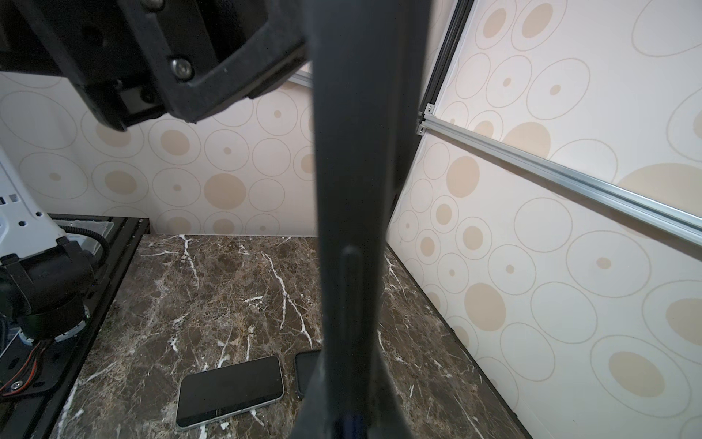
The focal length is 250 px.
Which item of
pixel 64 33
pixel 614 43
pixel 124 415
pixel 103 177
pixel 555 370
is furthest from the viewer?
pixel 103 177

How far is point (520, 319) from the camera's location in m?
0.53

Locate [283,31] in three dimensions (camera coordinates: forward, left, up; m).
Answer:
(0.074, 0.020, 0.053)

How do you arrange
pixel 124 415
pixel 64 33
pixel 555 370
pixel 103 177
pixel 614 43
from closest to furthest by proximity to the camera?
pixel 64 33, pixel 124 415, pixel 614 43, pixel 555 370, pixel 103 177

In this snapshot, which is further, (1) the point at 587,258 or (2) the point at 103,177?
(2) the point at 103,177

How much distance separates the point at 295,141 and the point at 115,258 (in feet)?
1.56

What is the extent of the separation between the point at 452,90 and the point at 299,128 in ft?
1.50

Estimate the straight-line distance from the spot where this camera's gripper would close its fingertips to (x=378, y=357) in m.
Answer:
0.02

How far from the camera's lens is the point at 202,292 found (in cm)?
51.4

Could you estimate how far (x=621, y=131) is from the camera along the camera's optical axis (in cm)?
40.4

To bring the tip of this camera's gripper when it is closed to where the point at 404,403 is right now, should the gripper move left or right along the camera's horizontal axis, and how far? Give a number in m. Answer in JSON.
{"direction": "right", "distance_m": 0.099}

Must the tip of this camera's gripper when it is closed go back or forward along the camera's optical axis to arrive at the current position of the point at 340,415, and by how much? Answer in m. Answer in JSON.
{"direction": "back", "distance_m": 0.035}

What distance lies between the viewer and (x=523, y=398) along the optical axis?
513 millimetres

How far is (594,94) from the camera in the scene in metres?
0.44

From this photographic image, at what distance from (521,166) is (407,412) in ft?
1.63

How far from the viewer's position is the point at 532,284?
51.3 cm

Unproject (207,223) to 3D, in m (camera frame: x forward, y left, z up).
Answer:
(0.710, 0.416, -0.017)

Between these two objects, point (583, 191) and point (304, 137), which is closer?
point (583, 191)

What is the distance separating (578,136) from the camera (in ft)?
1.49

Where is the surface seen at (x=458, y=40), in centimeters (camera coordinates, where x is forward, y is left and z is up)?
(70.3, -30.7, 47.4)

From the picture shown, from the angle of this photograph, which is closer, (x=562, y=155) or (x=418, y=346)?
(x=562, y=155)

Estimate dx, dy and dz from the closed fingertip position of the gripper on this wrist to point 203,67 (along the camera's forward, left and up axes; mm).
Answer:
(7, 60, 108)

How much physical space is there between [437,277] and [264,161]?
1.947 ft

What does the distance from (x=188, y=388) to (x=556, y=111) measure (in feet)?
2.60

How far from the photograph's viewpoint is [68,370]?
1.136 ft

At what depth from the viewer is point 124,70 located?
0.329 feet

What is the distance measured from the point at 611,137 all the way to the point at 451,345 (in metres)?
0.49
